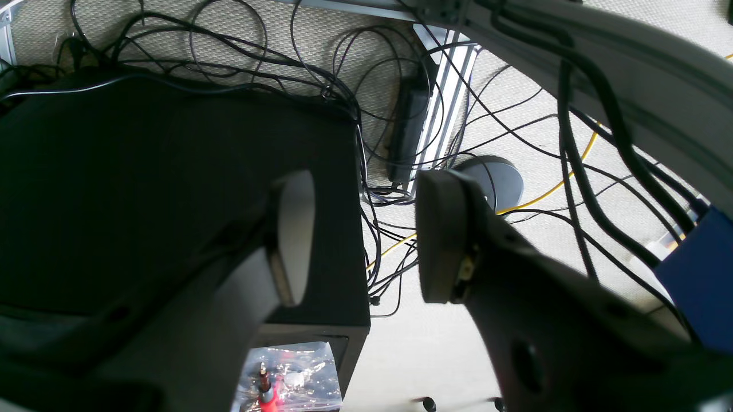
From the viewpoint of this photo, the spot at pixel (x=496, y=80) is 60.5 centimeters away.
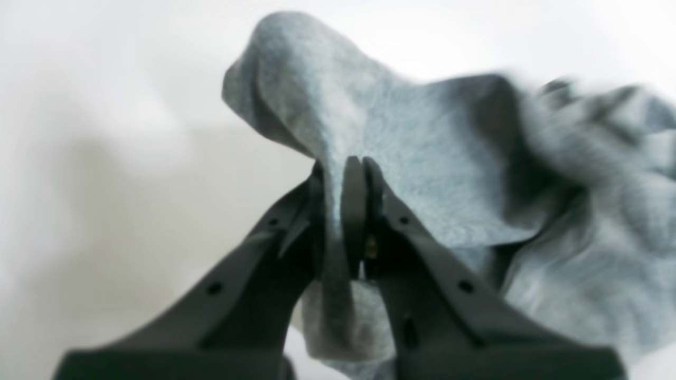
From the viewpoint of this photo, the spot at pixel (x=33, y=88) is 18.3 centimeters away.
